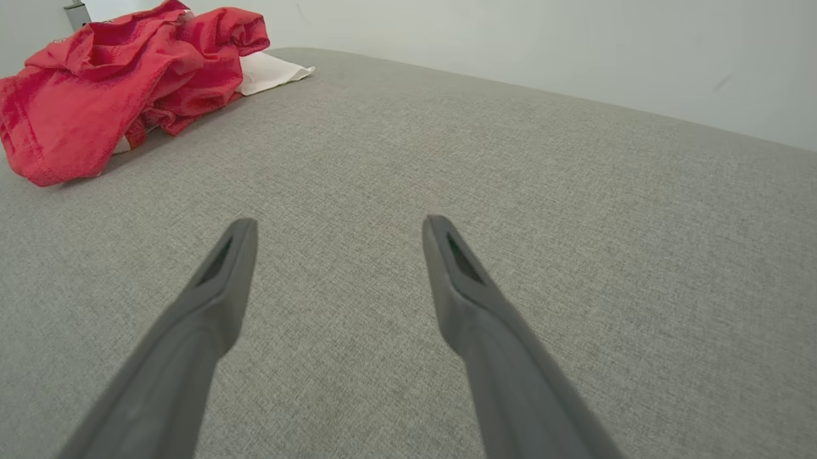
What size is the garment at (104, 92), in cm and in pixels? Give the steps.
Real size: about 24.4 cm
Edge pixels: (3, 145), (257, 14)
Apparent size = sqrt((257 - 3)^2 + (145 - 14)^2) = 286 px
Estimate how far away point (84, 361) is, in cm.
20.7
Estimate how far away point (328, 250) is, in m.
0.221
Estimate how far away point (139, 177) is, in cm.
32.0
